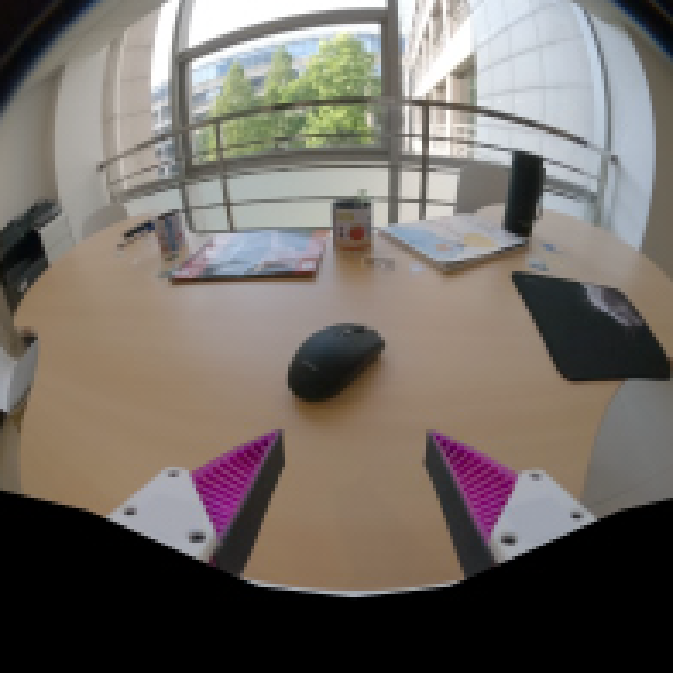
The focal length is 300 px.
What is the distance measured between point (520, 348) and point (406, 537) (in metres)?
0.25

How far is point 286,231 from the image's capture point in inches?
23.85

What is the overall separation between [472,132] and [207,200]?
184.9 centimetres

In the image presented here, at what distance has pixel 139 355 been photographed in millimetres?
341

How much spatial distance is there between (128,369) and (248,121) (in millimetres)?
1836

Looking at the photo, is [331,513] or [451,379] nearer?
[331,513]

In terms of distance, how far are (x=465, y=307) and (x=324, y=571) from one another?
351mm

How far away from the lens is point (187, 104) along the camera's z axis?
1424 millimetres

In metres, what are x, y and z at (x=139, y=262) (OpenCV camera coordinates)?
(-0.476, -0.170, 0.588)

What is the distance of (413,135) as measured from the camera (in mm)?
1379

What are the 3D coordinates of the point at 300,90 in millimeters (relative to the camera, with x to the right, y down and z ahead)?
(-246, -1466, 1338)

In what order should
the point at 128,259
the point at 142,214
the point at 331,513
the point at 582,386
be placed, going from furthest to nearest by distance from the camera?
the point at 142,214 → the point at 128,259 → the point at 582,386 → the point at 331,513

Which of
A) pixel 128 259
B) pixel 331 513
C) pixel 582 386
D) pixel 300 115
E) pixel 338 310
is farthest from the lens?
pixel 300 115

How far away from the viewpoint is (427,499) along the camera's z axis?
198 millimetres

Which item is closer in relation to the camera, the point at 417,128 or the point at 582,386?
the point at 582,386

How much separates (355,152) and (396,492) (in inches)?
71.94

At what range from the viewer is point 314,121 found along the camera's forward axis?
1.46 meters

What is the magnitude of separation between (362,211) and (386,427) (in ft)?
1.17

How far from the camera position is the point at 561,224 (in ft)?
2.26

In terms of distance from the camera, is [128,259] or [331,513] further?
[128,259]

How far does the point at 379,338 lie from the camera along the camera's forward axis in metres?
0.31

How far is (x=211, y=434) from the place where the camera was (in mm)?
254

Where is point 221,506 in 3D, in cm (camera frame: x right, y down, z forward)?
(-4.0, 5.7, 8.4)
